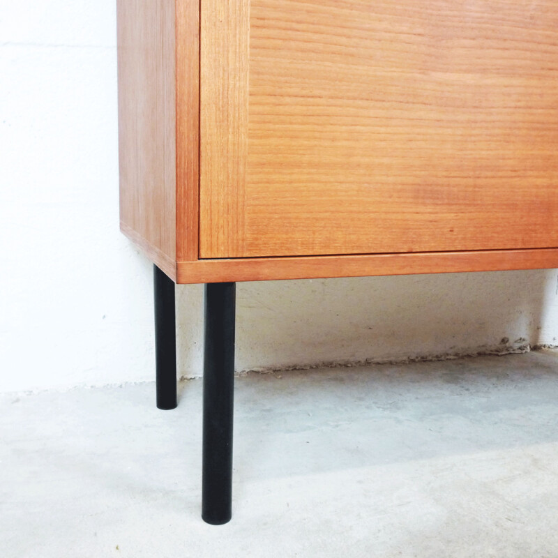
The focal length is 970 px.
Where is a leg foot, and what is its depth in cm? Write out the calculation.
Position in the image: (218, 404)
Edges: (216, 523), (220, 284)
Apparent size = √((220 - 216)² + (523 - 284)²) = 239 px
Actual size ≈ 21.5 cm
Depth = focal length × actual size / apparent size = 970 × 21.5 / 239 = 87.3 cm
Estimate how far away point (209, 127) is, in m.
0.814
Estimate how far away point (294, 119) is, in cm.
83.4
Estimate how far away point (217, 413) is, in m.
0.877
